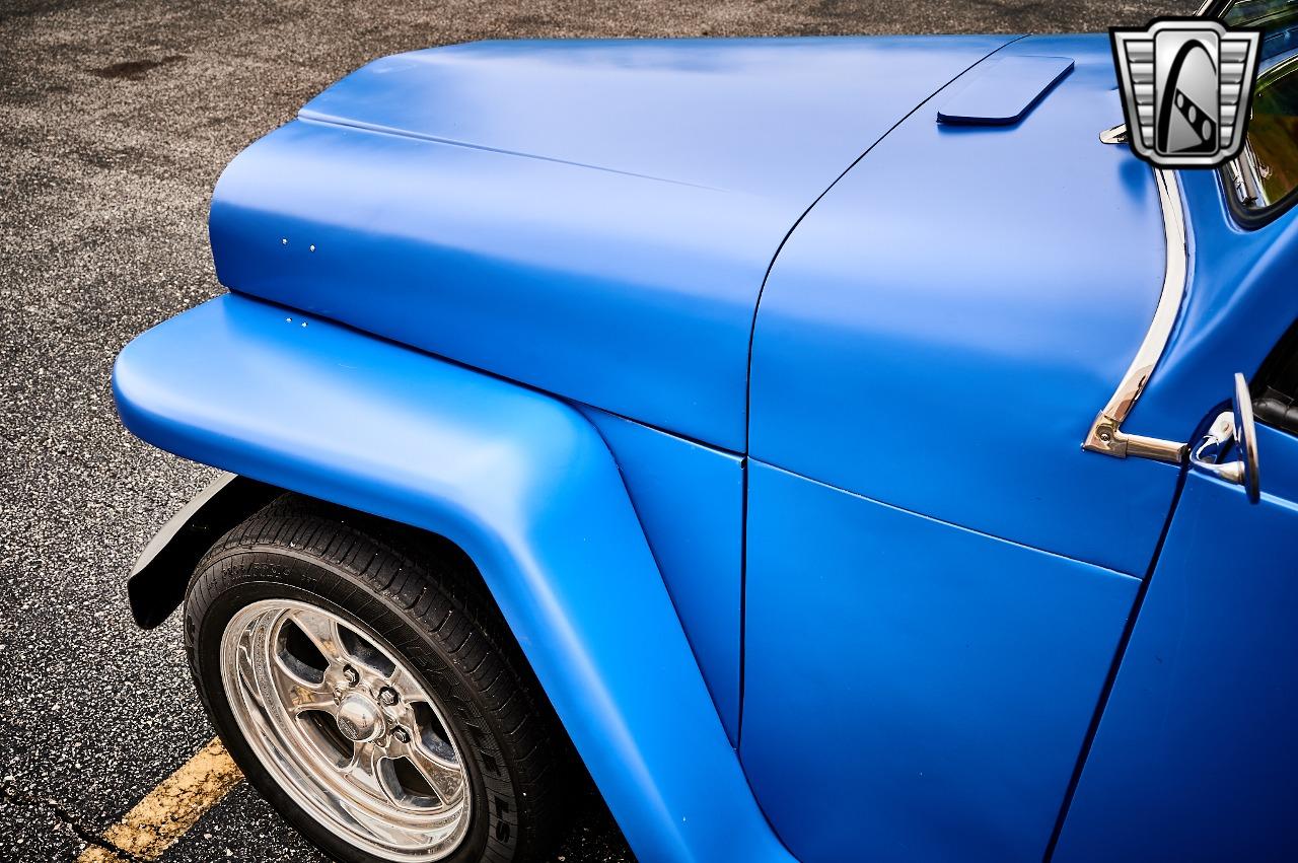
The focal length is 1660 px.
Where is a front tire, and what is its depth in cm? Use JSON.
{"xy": [371, 691], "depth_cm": 252.2}
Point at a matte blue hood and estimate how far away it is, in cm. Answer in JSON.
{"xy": [569, 205], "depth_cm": 219.8}
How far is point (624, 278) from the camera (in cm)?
210.7
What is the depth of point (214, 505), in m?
2.604
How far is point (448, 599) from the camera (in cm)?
227.4
